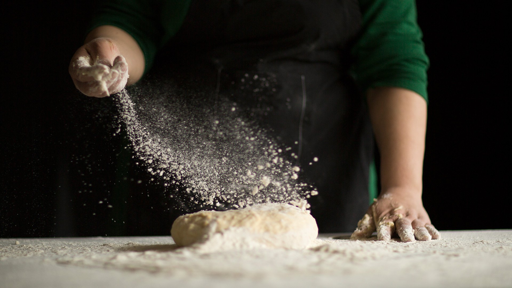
### How far away does the raw dough sit from the point where this was shot? (Unit: millimeters) A rough figure will do. Answer in JSON.
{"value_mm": 703}

